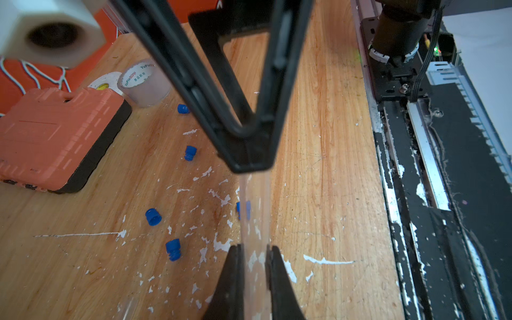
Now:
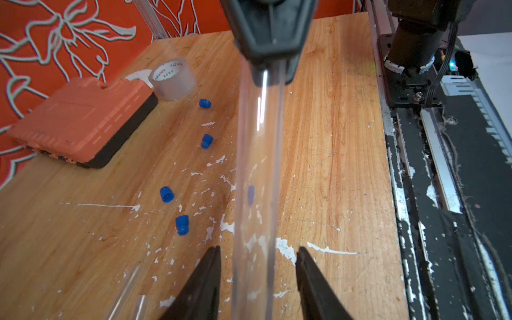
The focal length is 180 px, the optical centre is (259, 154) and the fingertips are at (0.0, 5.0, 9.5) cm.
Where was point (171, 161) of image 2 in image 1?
[155, 178]
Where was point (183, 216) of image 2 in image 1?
[173, 240]
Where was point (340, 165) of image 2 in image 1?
[331, 169]
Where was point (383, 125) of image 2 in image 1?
[371, 121]
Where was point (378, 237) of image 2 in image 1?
[372, 243]
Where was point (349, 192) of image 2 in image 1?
[342, 198]
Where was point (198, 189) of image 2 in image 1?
[186, 207]
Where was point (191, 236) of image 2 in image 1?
[184, 260]
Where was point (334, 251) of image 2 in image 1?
[330, 262]
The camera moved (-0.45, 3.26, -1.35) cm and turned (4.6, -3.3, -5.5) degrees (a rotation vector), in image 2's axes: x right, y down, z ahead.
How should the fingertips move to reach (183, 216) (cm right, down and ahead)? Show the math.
In image 1: (173, 240)
Lens distortion: small
Without the rotation = (173, 240) rotated by (-4.6, 3.3, 5.5) degrees = (174, 247)
Disparity in y = 247 - 216 = 31 px
Pixels from centre = 247 - 154 = 93 px
Depth = (focal length * move down - pixels from centre * move ahead) / disparity = (180 * 3.26 - 93 * (-1.35)) / 31 = (586.8 - (-125.55)) / 31 = 712.35 / 31 = 23.0 cm
Right of the camera: about -9.8 cm
Down from the camera: about 7.4 cm
Offset = (right, down, depth) - fingertips = (-9.8, 7.4, 23.0) - (0.0, 5.0, 9.5) = (-9.8, 2.4, 13.5) cm
Between the fingers? no
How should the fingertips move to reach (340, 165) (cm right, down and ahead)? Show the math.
In image 1: (331, 169)
Lens distortion: small
Without the rotation = (331, 169) rotated by (-4.6, 3.3, 5.5) degrees = (342, 192)
Disparity in y = 192 - 165 = 27 px
Pixels from centre = 192 - 154 = 38 px
Depth = (focal length * move down - pixels from centre * move ahead) / disparity = (180 * 3.26 - 38 * (-1.35)) / 27 = (586.8 - (-51.3)) / 27 = 638.1 / 27 = 23.6 cm
Right of the camera: about 10.7 cm
Down from the camera: about 1.3 cm
Offset = (right, down, depth) - fingertips = (10.7, 1.3, 23.6) - (0.0, 5.0, 9.5) = (10.7, -3.7, 14.1) cm
Between the fingers? no
